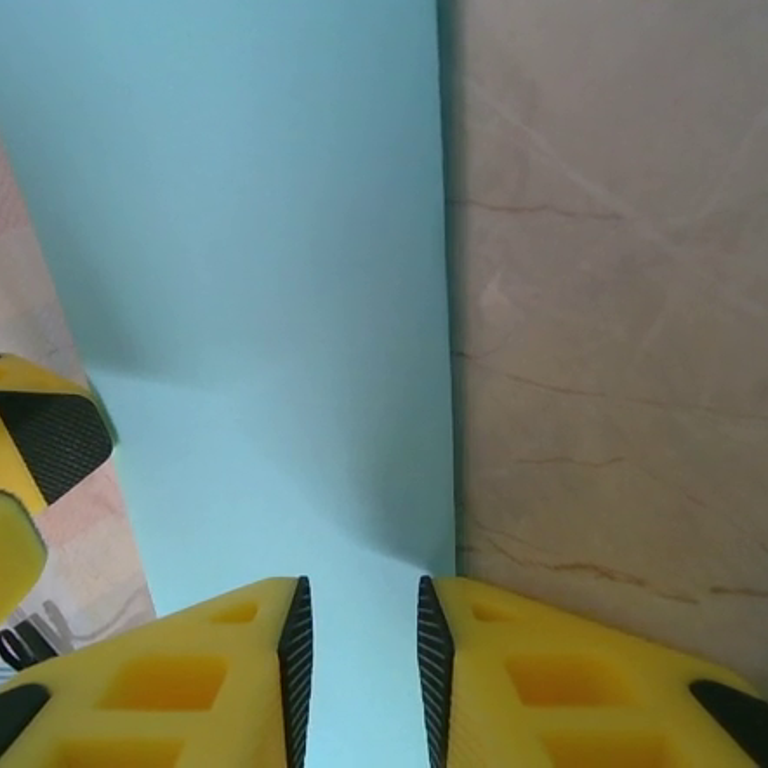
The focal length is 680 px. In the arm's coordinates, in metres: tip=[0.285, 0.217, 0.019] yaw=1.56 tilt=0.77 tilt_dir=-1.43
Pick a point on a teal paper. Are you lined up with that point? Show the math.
Teal paper: pixel (216, 103)
Spot straight below the gripper: (398, 579)
Gap right in the picture ≈ -0.029 m
Gap up in the picture ≈ 0.062 m
Picture right, in the arm's axes = (cos(yaw), sin(yaw)) = (cos(1.56), sin(1.56)) = (0.011, 1.000)
Picture up, in the arm's axes = (-sin(yaw), cos(yaw)) = (-1.000, 0.011)
Move = gap right × picture right + gap up × picture up = -0.029 × (0.011, 1.000) + 0.062 × (-1.000, 0.011) = (-0.062, -0.028) m
Target = tip + move = (0.285, 0.217) + (-0.062, -0.028) = (0.223, 0.189) m
Distance to move = √((-0.062)² + (-0.028)²) = 0.068 m
Lined up (within 0.02 m)? 0.068 ≥ 0.02, so no
